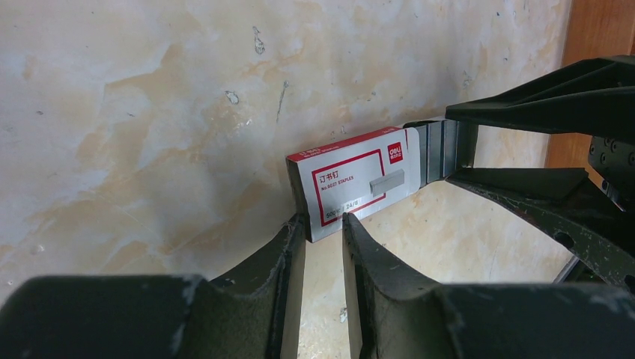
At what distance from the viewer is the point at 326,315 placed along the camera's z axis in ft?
0.566

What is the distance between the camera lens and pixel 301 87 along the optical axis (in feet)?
0.475

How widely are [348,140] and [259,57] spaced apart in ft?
0.185

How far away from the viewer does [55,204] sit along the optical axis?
0.324 feet

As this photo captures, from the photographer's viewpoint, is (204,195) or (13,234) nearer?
(13,234)

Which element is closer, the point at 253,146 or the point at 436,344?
the point at 436,344

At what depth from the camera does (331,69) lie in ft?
0.503

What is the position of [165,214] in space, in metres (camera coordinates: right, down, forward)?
(-0.058, 0.013, 0.118)

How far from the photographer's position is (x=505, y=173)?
19.2 cm

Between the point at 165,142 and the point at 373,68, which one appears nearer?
the point at 165,142

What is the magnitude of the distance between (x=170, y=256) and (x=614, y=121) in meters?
0.177

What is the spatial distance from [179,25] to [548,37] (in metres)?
0.319

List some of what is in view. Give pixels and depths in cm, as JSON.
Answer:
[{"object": "red-framed label", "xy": [352, 182], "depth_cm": 15.5}]

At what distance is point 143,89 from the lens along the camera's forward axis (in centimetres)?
10.9

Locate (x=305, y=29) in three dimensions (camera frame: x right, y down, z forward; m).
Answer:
(-0.007, -0.066, 0.142)

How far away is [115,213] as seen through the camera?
109 mm

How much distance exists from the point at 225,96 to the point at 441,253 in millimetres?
184

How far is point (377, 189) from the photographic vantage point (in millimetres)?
165
